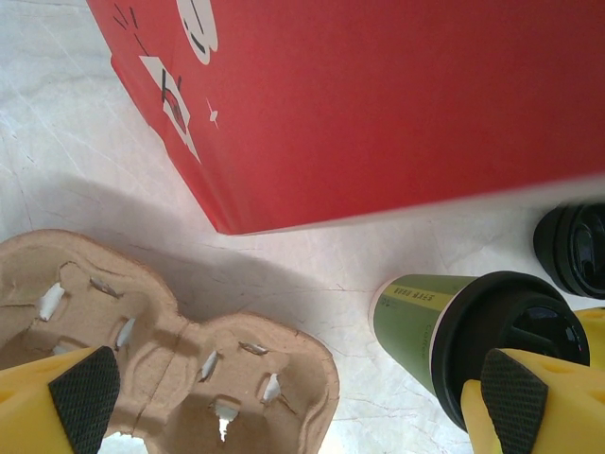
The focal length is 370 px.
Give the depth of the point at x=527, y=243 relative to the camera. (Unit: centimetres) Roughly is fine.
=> The depth is 33 cm.
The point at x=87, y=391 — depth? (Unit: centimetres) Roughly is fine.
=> 8 cm from the camera.
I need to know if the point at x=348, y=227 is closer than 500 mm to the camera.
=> Yes.
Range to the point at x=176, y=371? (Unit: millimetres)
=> Somewhere near 206 mm.
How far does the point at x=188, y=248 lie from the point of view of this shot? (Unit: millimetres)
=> Estimated at 253 mm.
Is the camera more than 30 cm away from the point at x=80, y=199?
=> No.
